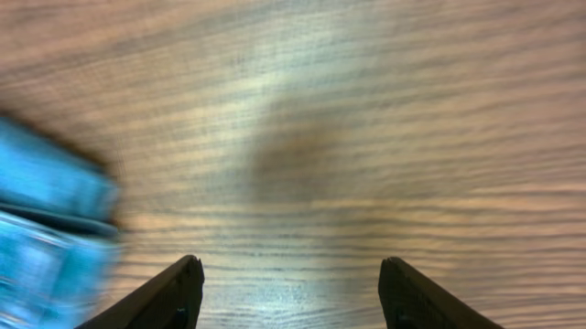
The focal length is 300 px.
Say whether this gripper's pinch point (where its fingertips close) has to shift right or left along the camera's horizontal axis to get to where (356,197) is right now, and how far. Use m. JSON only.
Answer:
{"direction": "right", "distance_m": 0.040}

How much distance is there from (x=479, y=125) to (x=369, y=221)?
8.4cm

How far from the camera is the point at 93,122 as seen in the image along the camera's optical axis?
6.84 inches

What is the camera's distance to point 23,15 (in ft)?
0.541

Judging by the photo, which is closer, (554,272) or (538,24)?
(538,24)

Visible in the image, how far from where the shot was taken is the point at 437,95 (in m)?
0.167

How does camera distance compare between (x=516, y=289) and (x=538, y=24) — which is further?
(x=516, y=289)

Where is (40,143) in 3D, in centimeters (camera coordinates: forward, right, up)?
(17.6, -15.0, 1.2)

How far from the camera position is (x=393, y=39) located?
163mm

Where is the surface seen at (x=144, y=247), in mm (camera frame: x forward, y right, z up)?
(186, -92, -53)

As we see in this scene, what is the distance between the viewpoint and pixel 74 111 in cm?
17.3

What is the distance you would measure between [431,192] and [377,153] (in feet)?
0.133

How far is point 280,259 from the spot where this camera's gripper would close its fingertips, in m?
0.094

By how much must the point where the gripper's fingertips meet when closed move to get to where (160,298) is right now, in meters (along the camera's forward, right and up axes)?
(-0.028, -0.029, 0.004)

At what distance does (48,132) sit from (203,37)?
0.110 m

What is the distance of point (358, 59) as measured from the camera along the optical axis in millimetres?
165

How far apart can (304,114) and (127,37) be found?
108mm

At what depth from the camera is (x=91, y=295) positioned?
0.630 ft

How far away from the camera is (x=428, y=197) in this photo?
0.177 metres

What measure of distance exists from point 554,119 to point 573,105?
1.2cm

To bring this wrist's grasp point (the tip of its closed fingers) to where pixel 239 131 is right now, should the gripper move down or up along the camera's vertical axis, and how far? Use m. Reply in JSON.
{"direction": "up", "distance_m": 0.054}

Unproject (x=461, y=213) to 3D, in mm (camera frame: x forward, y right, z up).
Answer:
(178, 104, -30)

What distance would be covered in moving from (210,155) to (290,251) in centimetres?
7.7

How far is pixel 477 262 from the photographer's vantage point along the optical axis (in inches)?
7.21
